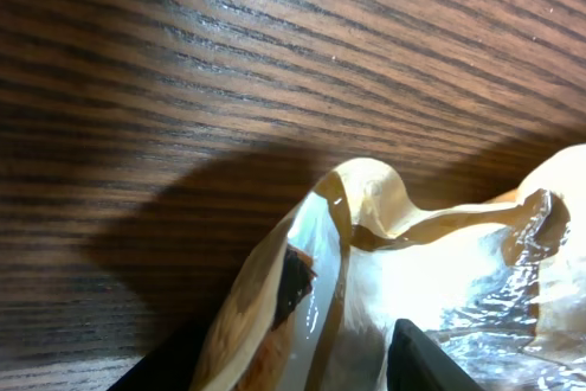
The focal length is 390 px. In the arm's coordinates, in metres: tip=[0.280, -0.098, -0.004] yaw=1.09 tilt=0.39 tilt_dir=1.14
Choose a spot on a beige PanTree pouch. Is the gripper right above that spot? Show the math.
Beige PanTree pouch: at (526, 276)
Spot straight below the gripper: (284, 341)
Offset right in the picture ≈ 0.077 m
Offset up in the picture ≈ 0.003 m
Picture right, in the arm's axes = (cos(yaw), sin(yaw)) = (cos(1.09), sin(1.09)) = (0.462, 0.887)
Picture up, in the arm's axes = (-sin(yaw), cos(yaw)) = (-0.887, 0.462)
Move = offset right × picture right + offset up × picture up = 0.077 × (0.462, 0.887) + 0.003 × (-0.887, 0.462) = (0.033, 0.070) m
Target = tip + move = (0.280, -0.098) + (0.033, 0.070) = (0.313, -0.028) m
Length of the move = √(0.033² + 0.070²) = 0.077 m
Lined up (within 0.02 m)? 0.077 ≥ 0.02, so no
